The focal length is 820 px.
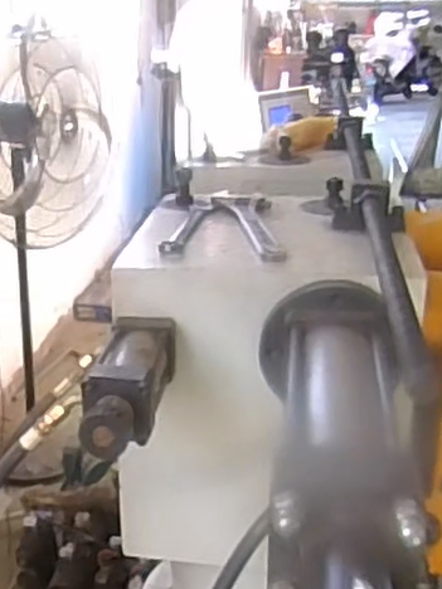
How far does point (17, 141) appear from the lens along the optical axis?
103.36 inches

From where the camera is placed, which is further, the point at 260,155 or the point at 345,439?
the point at 260,155

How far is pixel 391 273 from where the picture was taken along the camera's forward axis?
79.0cm

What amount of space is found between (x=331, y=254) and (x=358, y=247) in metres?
0.046

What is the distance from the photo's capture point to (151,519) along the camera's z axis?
103.6 centimetres

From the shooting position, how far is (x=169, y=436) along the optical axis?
1.016 m

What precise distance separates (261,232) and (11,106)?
1747mm

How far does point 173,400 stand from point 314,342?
212 millimetres

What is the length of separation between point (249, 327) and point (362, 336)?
13.3cm

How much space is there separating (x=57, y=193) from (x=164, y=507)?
1.928 metres

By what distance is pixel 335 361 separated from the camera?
32.72 inches

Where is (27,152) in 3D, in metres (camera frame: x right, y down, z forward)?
(-0.619, -0.451, 2.610)

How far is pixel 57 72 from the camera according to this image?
8.621ft

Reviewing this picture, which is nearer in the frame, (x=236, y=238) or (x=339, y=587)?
(x=339, y=587)

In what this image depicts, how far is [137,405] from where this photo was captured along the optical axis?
79.5 cm

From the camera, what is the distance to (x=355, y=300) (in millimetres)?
892

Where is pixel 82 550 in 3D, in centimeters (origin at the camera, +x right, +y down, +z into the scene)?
(-27.9, 51.9, 161.8)

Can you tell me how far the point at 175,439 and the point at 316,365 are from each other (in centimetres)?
26.1

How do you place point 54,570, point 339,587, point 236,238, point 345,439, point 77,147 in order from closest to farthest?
point 339,587
point 345,439
point 236,238
point 54,570
point 77,147

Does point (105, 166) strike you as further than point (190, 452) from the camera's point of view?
Yes

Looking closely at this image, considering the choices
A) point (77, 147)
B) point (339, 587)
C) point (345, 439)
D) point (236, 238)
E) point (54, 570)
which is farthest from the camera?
point (77, 147)

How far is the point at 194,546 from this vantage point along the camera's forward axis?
1.015 meters

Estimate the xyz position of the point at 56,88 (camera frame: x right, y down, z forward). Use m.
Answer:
(-0.524, -0.651, 2.616)
